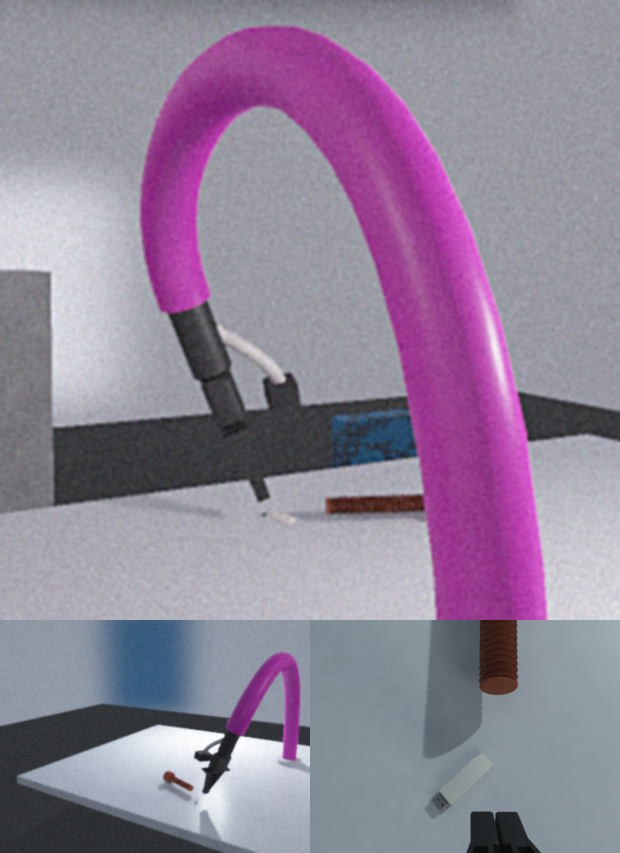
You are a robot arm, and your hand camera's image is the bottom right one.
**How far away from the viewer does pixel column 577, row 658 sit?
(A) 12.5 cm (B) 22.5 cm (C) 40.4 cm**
(A) 12.5 cm

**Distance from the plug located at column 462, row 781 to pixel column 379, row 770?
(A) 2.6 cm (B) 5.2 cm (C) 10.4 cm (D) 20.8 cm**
(B) 5.2 cm

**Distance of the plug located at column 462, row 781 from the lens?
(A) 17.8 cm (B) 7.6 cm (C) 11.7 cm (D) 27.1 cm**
(C) 11.7 cm

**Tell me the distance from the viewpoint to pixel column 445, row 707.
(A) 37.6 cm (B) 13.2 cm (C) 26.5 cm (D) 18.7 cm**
(B) 13.2 cm

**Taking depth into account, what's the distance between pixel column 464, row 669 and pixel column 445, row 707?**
2.7 cm

